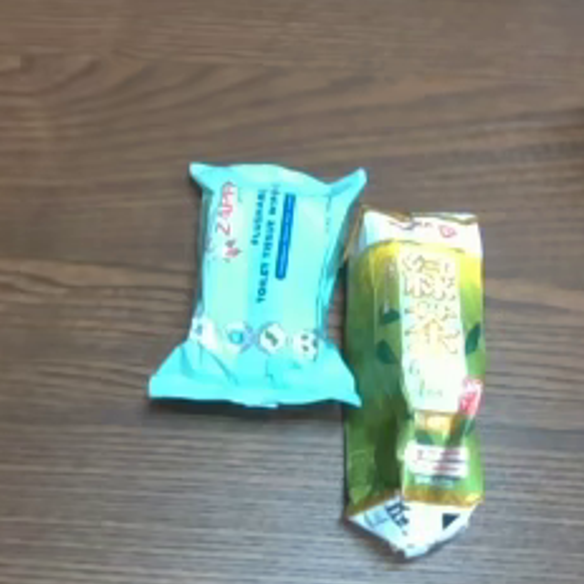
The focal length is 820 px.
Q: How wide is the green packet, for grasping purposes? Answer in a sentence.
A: The green packet is roughly 0.051 m across.
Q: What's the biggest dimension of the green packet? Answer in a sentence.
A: Along its longest axis, the green packet measures 0.140 m.
